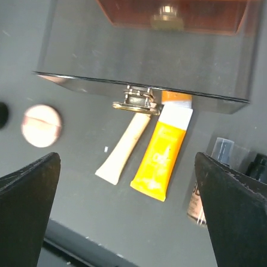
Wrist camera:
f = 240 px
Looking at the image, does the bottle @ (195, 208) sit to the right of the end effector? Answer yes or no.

yes

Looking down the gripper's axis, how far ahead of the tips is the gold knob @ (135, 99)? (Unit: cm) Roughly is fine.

about 6 cm

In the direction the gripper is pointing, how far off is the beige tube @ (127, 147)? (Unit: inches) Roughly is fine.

about 3 in

